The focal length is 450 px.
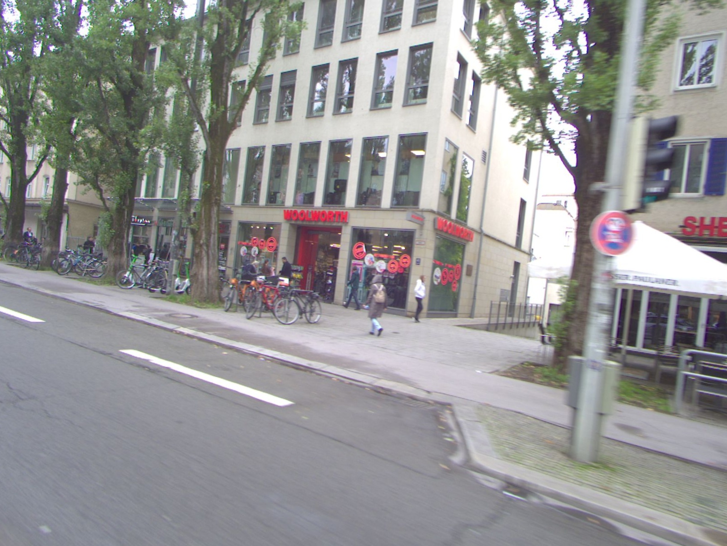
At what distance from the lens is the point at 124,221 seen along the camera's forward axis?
60.7 feet

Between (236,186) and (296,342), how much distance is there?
772 inches

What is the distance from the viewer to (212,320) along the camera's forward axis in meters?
11.4

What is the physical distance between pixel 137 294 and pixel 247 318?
209 inches

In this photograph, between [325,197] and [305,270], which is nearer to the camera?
[325,197]

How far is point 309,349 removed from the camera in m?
8.96

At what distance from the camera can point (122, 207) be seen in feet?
60.3

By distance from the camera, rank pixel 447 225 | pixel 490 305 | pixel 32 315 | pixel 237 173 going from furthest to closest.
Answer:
pixel 237 173
pixel 490 305
pixel 447 225
pixel 32 315

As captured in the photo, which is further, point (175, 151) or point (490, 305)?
point (490, 305)

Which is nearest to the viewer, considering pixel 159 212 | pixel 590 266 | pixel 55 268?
pixel 590 266

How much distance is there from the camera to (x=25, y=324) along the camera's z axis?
8228 millimetres

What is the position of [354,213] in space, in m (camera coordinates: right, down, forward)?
(-0.38, -2.53, 20.10)

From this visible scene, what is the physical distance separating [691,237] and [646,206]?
10.4 metres

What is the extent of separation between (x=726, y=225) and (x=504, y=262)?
14553 mm

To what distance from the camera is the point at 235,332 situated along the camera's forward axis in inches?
394

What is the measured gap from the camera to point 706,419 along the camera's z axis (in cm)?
660

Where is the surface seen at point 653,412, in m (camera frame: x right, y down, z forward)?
(4.46, 2.07, 6.62)

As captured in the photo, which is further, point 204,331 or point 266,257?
point 266,257

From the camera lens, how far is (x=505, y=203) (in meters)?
25.3

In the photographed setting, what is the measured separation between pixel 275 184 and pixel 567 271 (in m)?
18.6

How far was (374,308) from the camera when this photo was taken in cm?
1187

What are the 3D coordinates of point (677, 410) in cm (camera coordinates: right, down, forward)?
(488, 205, 667)

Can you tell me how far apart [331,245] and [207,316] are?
552 inches
